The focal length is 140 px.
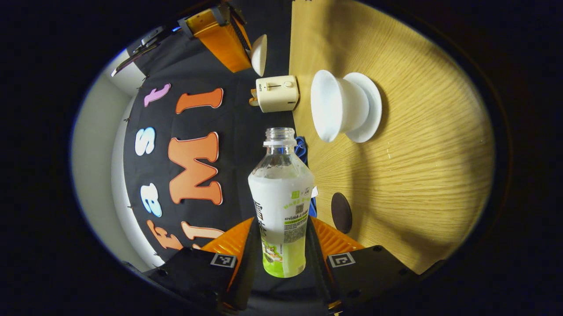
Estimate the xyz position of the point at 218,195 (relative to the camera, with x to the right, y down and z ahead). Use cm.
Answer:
(-28.6, 18.1, 58.0)

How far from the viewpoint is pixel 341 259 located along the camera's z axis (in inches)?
2.29

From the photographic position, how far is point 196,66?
0.66 meters

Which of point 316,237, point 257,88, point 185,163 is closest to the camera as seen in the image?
point 316,237

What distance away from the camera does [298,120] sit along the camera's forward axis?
562 mm

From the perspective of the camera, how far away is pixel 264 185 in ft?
0.31

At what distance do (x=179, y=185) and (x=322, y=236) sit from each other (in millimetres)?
726

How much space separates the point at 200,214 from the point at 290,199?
0.66 meters

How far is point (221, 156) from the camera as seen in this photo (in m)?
0.62

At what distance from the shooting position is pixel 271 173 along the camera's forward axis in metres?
0.10

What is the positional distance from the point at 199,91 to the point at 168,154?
46.4 cm

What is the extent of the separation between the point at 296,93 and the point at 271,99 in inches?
4.08

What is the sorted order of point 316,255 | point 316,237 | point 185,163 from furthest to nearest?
point 185,163, point 316,237, point 316,255

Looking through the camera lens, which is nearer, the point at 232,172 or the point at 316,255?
the point at 316,255

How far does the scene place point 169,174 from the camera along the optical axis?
578 millimetres

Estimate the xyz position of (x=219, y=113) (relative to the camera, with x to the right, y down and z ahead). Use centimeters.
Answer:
(-32.5, -28.5, 65.0)

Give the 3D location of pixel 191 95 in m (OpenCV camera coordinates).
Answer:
(-0.560, -0.460, 0.649)

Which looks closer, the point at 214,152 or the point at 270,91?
the point at 270,91

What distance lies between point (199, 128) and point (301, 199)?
73.1 cm

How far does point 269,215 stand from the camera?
10.1cm

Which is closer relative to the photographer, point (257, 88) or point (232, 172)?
point (257, 88)

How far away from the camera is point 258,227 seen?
12.1 centimetres

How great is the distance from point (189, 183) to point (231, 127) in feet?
1.24
